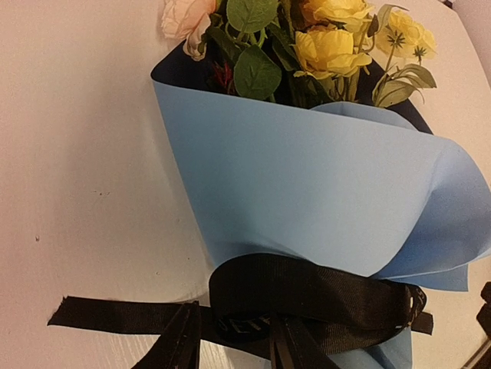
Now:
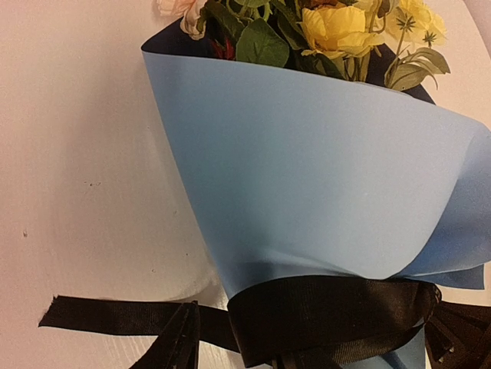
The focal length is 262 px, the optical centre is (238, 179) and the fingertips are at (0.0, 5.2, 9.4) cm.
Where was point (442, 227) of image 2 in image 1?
[419, 232]
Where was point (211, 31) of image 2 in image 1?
[211, 53]
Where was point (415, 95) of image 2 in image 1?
[400, 111]
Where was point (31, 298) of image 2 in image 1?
[42, 299]
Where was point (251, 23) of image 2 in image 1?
[247, 48]
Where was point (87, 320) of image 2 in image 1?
[94, 319]
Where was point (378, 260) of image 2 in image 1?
[356, 258]
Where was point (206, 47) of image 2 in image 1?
[207, 68]
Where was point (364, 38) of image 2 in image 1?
[352, 58]
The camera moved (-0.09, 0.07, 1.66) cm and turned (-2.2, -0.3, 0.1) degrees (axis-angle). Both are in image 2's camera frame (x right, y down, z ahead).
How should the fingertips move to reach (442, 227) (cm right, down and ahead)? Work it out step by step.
Match in image 1: (419, 232)
Lens distortion: too large to triangulate
Depth ≈ 8.2 cm
Right of the camera ≈ 8.2 cm
Down from the camera ≈ 1.9 cm
From the fingertips = (right, down, depth) - fingertips = (8.2, 1.9, 8.2) - (0.0, 5.2, 9.4) = (8.2, -3.3, -1.2) cm
Between the fingers? no
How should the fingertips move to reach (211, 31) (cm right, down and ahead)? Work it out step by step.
Match in image 1: (211, 53)
Lens distortion: too large to triangulate
Depth ≈ 16.0 cm
Right of the camera ≈ -1.9 cm
Down from the camera ≈ -10.2 cm
From the fingertips = (right, down, depth) - fingertips = (-1.9, -10.2, 16.0) - (0.0, 5.2, 9.4) = (-1.9, -15.4, 6.6) cm
Between the fingers? no
